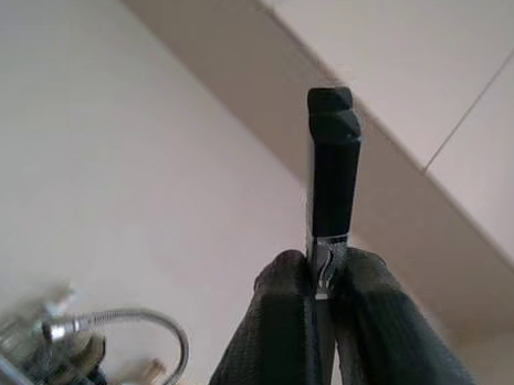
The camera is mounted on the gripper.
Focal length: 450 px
Measured along its longest side, the black handle is about 3 cm.
The z-distance from the camera to the black handle is 8 cm.
